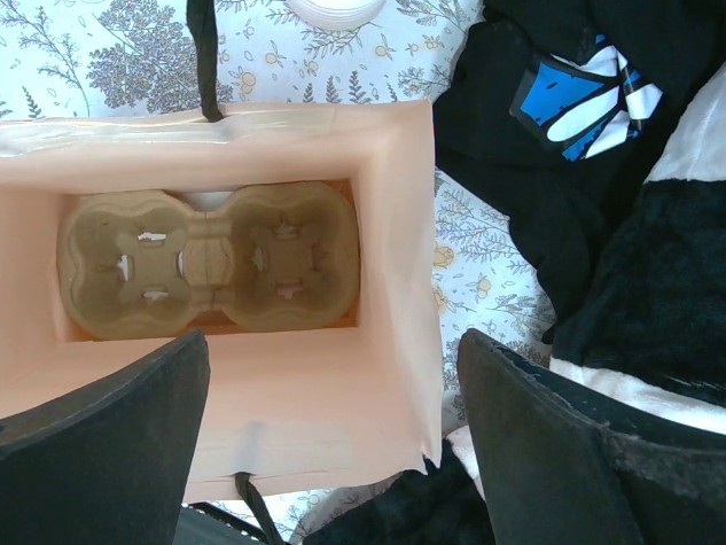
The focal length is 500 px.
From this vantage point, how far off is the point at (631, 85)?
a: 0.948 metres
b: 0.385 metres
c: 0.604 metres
b: 0.385 metres
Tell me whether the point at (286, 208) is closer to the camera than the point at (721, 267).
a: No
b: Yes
a: No
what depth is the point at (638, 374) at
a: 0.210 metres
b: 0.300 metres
b: 0.300 metres
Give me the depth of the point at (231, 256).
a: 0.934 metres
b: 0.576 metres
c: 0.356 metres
c: 0.356 metres
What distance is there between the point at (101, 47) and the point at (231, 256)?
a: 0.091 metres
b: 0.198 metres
b: 0.198 metres
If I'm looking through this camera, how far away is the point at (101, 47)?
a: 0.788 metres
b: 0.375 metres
b: 0.375 metres
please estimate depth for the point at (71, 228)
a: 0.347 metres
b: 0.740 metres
a: 0.347 metres
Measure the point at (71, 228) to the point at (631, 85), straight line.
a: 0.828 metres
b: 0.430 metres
b: 0.430 metres
